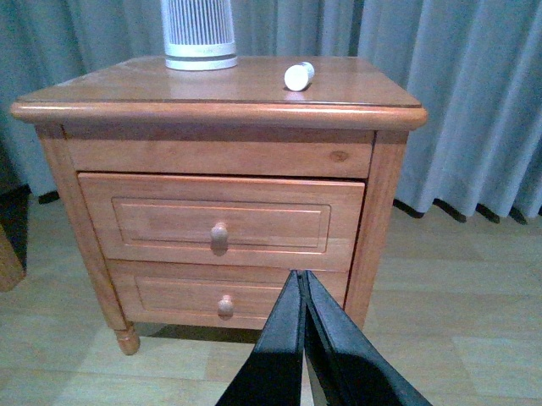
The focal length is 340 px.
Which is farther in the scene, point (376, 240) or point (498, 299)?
point (498, 299)

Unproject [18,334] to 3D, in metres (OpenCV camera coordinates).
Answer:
(-0.528, 0.267, 0.697)

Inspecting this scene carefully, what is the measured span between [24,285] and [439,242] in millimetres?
1109

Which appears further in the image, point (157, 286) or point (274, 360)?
point (157, 286)

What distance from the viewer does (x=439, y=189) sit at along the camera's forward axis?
1.089 metres

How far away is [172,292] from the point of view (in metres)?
0.542

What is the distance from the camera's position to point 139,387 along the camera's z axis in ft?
1.977

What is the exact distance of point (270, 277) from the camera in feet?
1.677

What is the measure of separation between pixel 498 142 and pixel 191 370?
38.29 inches

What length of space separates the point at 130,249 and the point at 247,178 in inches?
8.46

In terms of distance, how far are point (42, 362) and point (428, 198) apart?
1.062 m

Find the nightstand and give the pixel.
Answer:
(254, 91)

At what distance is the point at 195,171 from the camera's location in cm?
42.3

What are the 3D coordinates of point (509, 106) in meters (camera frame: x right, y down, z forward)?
(0.620, -0.263, 0.869)

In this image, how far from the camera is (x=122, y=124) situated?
397 millimetres

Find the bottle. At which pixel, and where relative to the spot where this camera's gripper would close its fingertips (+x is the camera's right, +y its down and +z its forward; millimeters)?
(299, 76), offset (26, -180, 306)

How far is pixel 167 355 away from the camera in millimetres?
659

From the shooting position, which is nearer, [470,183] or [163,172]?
[163,172]

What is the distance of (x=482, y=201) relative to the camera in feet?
3.519
